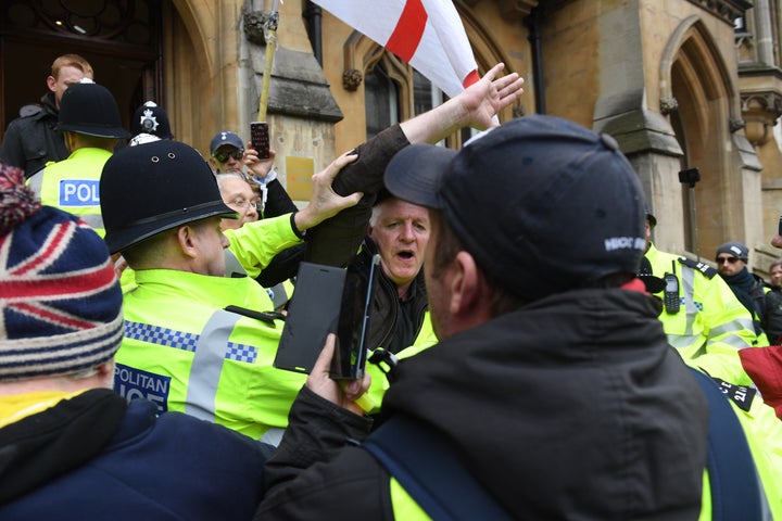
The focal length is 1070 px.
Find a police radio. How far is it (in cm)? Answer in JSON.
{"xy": [671, 291], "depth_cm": 382.5}
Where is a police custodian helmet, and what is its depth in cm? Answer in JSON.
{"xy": [155, 192], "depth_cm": 230.4}
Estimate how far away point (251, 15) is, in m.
5.283
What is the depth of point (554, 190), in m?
1.721
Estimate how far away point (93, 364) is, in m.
1.808
